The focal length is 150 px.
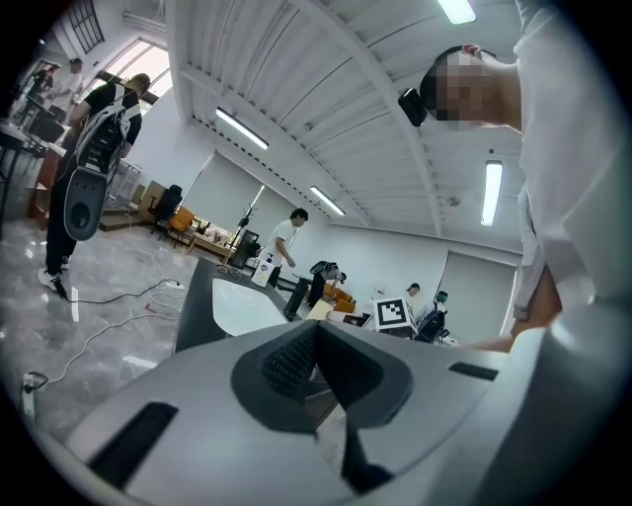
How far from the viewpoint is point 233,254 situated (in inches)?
140.94

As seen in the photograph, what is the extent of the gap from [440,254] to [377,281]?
1608 mm

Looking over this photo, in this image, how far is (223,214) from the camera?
366.5 cm

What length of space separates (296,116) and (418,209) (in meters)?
2.77

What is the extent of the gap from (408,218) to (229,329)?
3814mm

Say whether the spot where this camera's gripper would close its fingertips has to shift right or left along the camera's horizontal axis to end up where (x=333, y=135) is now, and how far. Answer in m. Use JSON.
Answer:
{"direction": "right", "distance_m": 0.265}

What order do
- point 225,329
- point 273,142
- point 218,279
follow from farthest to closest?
point 273,142 → point 218,279 → point 225,329

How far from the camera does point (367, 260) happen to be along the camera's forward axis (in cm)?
390.4

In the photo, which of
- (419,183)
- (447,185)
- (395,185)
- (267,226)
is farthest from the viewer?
(267,226)

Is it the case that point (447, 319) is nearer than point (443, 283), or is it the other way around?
point (447, 319)

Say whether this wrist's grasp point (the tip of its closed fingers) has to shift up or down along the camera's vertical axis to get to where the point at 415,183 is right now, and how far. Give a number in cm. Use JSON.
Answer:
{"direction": "up", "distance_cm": 115.8}

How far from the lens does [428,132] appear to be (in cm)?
119.9

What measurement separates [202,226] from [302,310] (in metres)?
3.30

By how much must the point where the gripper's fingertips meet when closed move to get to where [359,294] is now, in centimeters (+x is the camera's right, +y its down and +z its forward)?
(113.6, 106.9, 357.0)

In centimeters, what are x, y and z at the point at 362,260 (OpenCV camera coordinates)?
(131.0, 27.3, 401.4)

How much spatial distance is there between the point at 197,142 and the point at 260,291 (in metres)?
4.48

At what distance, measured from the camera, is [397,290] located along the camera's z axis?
312.9 centimetres

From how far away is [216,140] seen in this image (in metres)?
2.94

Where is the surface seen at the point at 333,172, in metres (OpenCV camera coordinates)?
(0.367, -1.618, 2.871)

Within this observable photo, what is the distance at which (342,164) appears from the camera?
253.0cm

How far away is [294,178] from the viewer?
383.9 cm

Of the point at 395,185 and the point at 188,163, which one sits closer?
the point at 395,185

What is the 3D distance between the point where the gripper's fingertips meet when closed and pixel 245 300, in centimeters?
53.3

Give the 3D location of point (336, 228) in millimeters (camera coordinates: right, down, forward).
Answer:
(719, -758, 5116)

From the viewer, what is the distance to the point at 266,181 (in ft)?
13.08

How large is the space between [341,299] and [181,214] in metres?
3.96

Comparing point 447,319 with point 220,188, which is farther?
point 220,188
